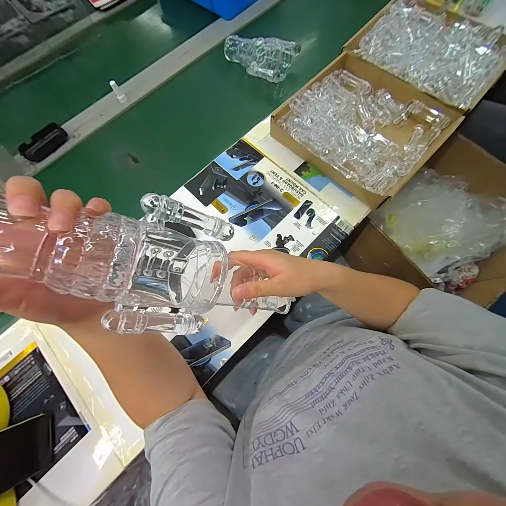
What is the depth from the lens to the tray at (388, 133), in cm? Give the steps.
Opposite edges: (306, 83), (421, 167)
True span across the view ≈ 31.7 cm
Span in pixels = √((421 - 306)² + (167 - 83)²) = 142 px
Focal length ≈ 220 px
Distance = focal length × true span / span in pixels = 220 × 31.7 / 142 = 49.1 cm
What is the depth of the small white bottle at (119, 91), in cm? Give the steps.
Opposite edges: (111, 80), (125, 103)
True span across the view ≈ 7.0 cm
Span in pixels = √((125 - 111)² + (103 - 80)²) = 27 px
Distance = focal length × true span / span in pixels = 220 × 7.0 / 27 = 57.0 cm
